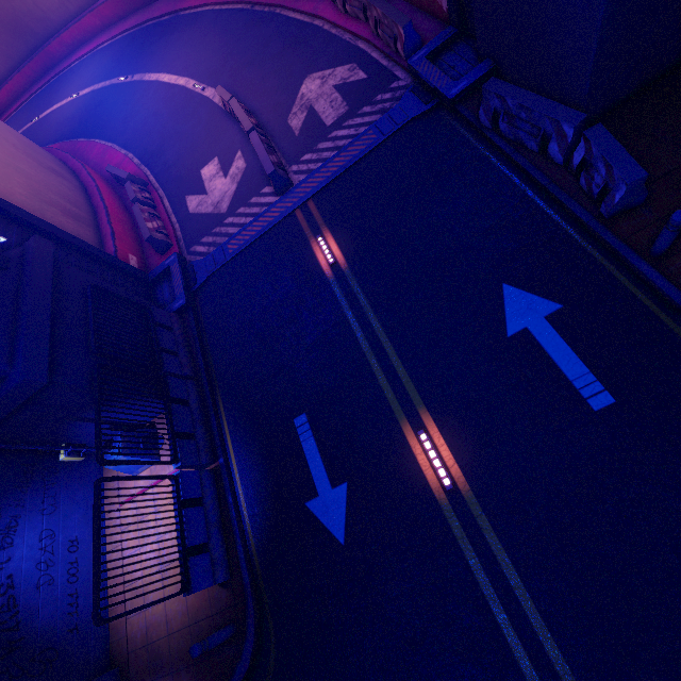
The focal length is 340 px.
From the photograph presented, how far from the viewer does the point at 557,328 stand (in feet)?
21.5

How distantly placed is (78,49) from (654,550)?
45.6 m

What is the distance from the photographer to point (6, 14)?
27.7 meters

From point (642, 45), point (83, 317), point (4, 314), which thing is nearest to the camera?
point (642, 45)

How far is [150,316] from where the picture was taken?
10352 mm

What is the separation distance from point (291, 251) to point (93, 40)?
3340cm

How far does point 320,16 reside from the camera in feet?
44.6

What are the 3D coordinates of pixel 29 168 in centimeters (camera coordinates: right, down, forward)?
(-1144, -632, 1252)

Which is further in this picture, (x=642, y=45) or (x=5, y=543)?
(x=5, y=543)

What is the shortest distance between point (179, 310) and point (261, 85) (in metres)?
10.2

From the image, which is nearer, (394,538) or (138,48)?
(394,538)

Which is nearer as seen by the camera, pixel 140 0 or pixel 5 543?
pixel 5 543

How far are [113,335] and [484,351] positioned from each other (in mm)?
8964

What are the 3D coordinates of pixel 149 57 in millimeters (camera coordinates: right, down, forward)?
(-11832, -17501, 21094)

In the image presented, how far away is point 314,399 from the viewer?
8.43 m

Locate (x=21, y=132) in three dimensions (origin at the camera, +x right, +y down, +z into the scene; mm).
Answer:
(-27362, -17860, 29234)

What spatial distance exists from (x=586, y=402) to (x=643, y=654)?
3549 mm

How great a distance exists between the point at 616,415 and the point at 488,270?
3585mm

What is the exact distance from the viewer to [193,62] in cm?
1798

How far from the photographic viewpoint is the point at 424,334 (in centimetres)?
770

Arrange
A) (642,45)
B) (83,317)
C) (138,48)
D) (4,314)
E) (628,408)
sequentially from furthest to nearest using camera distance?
(138,48), (83,317), (4,314), (642,45), (628,408)

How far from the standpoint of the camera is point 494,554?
5902 millimetres

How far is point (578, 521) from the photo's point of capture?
5.55m
